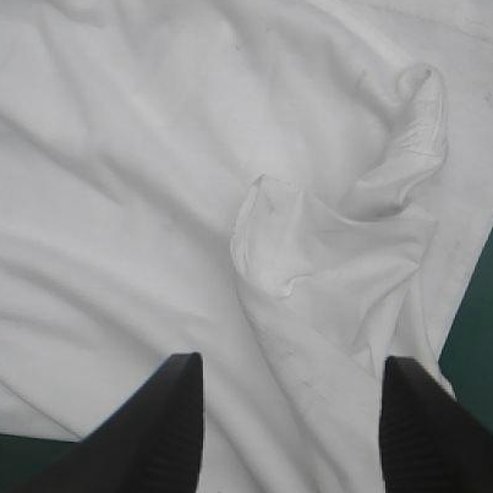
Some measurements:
What lateral offset separates the raised wrinkle located at (384,189) from the gripper's fingertips?
[1] left by 0.043 metres
[2] right by 0.043 metres
Answer: [2]
Left of the end effector or right of it, where's the T-shirt located at (80,158)?
[1] right
[2] left
Answer: [2]
Would moving the gripper 0.3 metres in its pointing direction leave it still before the T-shirt located at (80,158)?
[1] No
[2] Yes
Answer: [1]
If the gripper moves 0.07 metres in the direction it points, is it still short of the raised wrinkle located at (384,189), or not?
[1] No
[2] Yes
Answer: [2]
